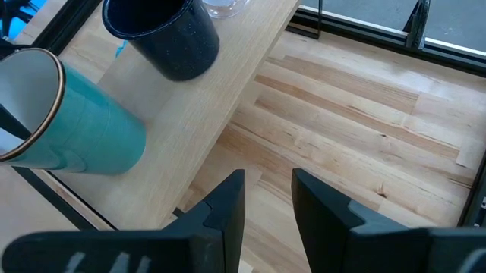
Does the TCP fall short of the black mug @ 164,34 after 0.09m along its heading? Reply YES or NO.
YES.
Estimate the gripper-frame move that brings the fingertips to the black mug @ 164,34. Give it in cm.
8.6cm to the left; 6.5cm up; 14.3cm forward.
